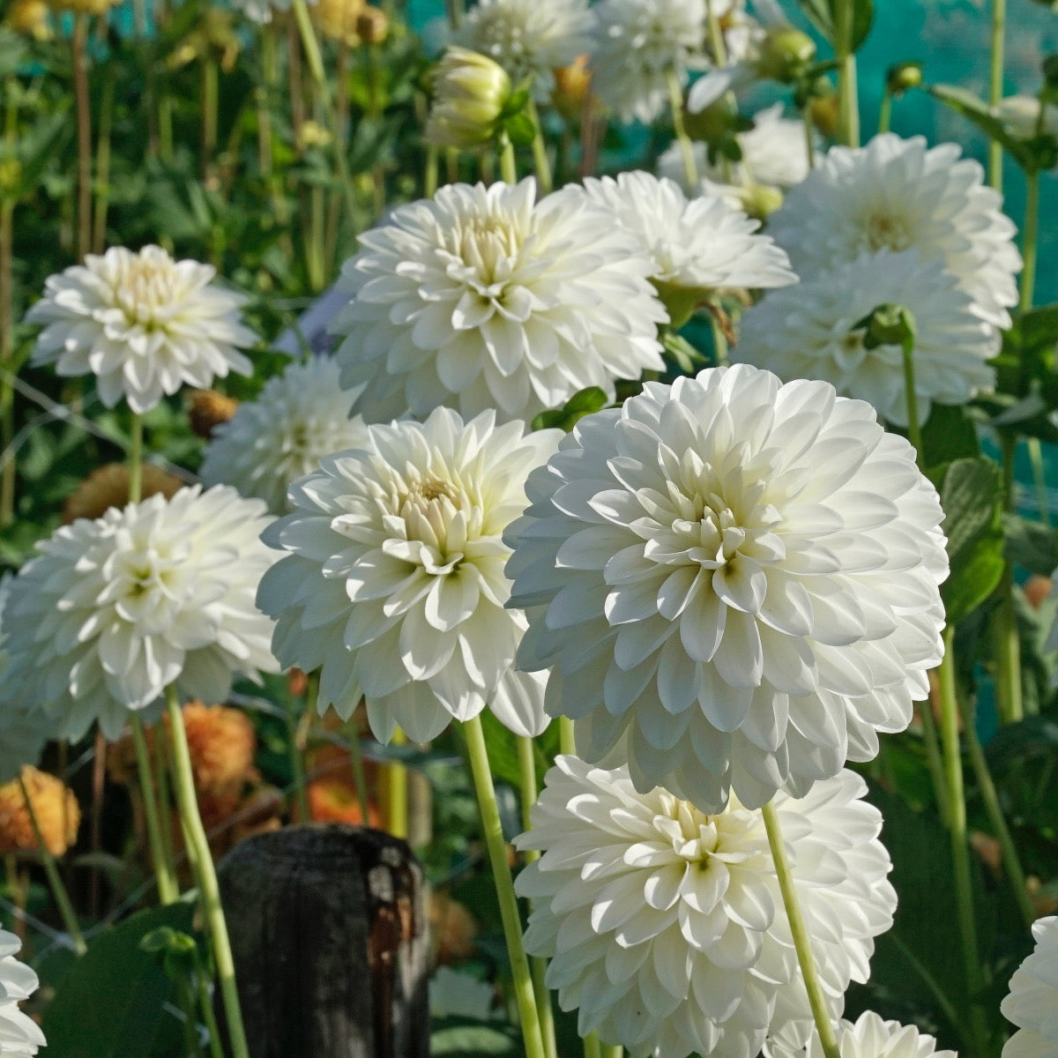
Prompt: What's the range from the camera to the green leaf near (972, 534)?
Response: 0.700 m or so.

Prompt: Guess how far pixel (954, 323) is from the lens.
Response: Its depth is about 0.779 m.

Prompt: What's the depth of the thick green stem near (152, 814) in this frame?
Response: It's about 0.800 m away.

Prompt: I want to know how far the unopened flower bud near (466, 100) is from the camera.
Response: Roughly 0.760 m.

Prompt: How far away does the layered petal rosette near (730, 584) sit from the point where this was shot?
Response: Looks like 0.534 m.

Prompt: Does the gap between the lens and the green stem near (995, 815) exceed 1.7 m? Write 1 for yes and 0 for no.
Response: 0

